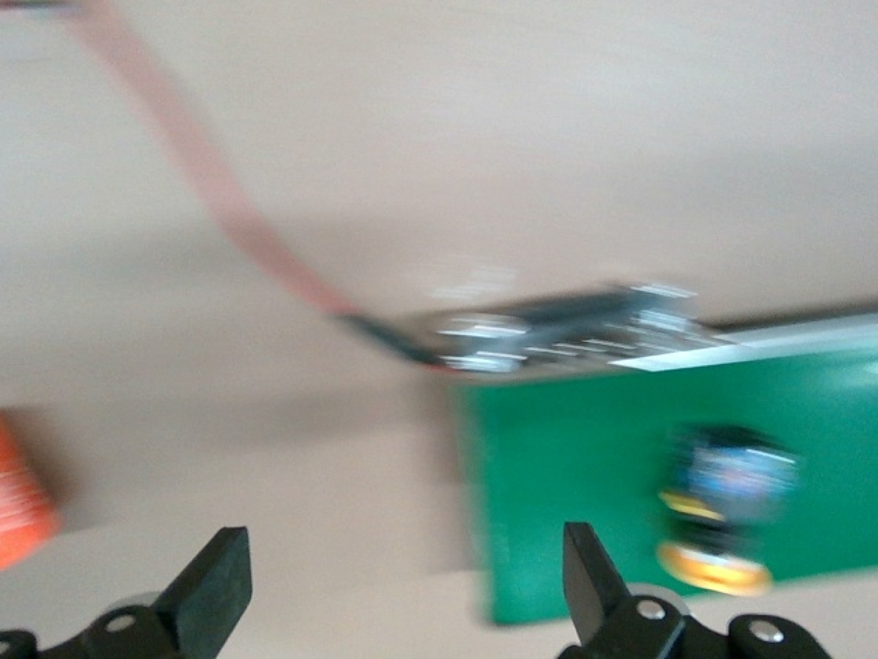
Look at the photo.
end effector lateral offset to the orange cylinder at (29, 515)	left by 0.227 meters
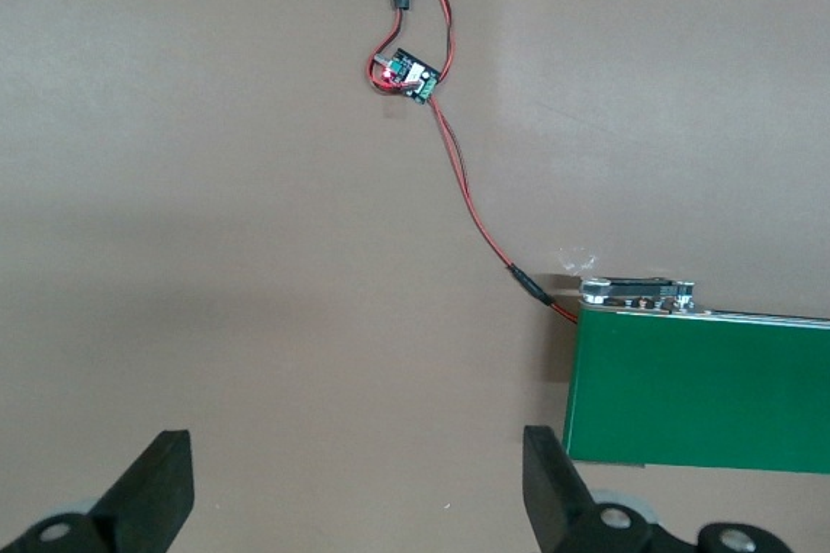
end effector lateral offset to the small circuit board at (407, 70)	right by 0.020 meters
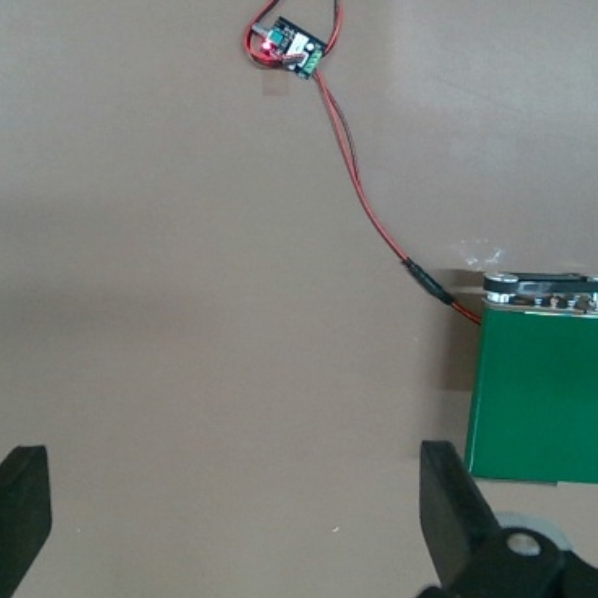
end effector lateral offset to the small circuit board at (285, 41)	right by 0.016 meters
